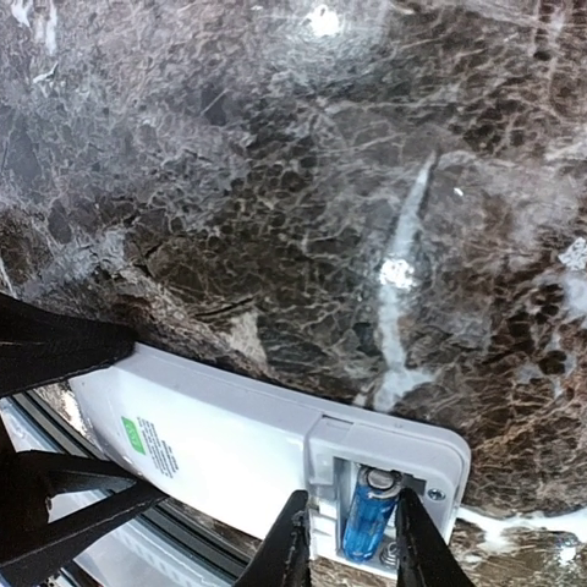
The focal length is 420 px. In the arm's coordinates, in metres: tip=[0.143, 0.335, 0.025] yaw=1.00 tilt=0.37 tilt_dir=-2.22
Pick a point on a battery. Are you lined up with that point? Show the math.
Battery: pixel (378, 486)
Spot straight below the gripper: (354, 505)
Offset right in the image ≈ 0.005 m
Offset up in the image ≈ 0.008 m
Image right, in the arm's axes = (cos(yaw), sin(yaw)) = (cos(1.00), sin(1.00)) = (0.540, 0.841)
Image up, in the arm's axes = (-sin(yaw), cos(yaw)) = (-0.841, 0.540)
Move = offset right · image right + offset up · image up = 0.005 · (0.540, 0.841) + 0.008 · (-0.841, 0.540) = (-0.004, 0.009) m
New position = tip + move = (0.143, 0.335) + (-0.004, 0.009) = (0.139, 0.344) m
Distance to move = √((-0.004)² + 0.009²) = 0.010 m
Lined up (within 0.02 m)? 0.010 < 0.02, so yes
